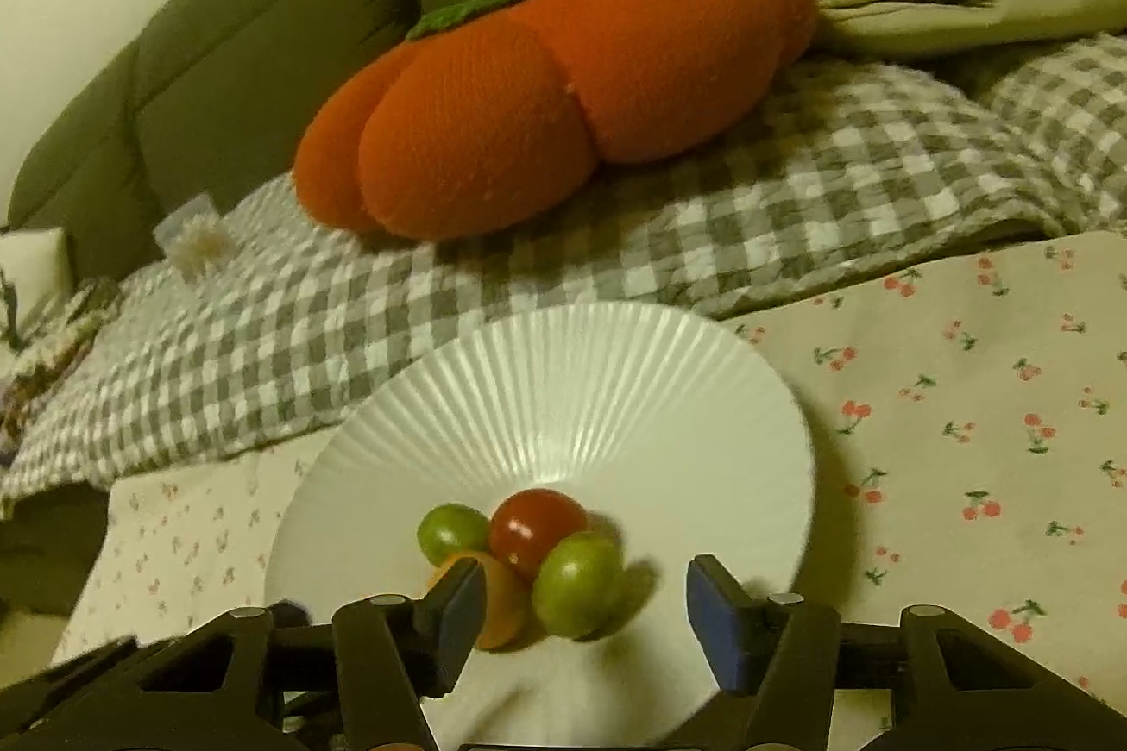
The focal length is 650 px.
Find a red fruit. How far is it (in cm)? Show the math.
Location: (531, 522)
Opposite edges: (498, 559), (566, 496)
Size in the image = sqrt((566 - 498)**2 + (559 - 496)**2) = 93 px
Actual size ~ 3.2 cm
Distance = focal length * actual size / size in the image = 650 * 3.2 / 93 = 22.4 cm
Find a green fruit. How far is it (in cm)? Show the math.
Location: (578, 581)
Opposite edges: (559, 636), (599, 534)
Size in the image = sqrt((599 - 559)**2 + (636 - 534)**2) = 110 px
Actual size ~ 3.4 cm
Distance = focal length * actual size / size in the image = 650 * 3.4 / 110 = 20.1 cm
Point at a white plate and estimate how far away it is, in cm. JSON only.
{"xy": [640, 409], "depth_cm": 25.2}
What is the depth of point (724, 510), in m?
0.202
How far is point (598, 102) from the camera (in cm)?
27.2
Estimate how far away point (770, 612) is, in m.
0.097
